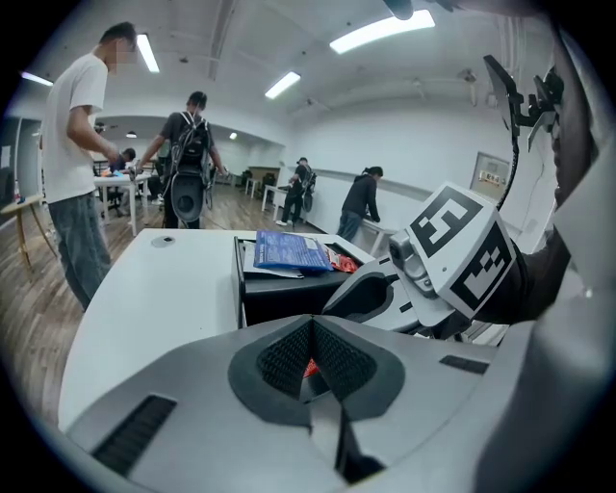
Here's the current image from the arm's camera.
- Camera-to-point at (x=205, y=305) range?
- 19 cm from the camera.
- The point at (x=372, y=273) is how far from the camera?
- 16 cm from the camera.
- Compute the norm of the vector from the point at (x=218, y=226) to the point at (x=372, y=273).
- roughly 268 cm
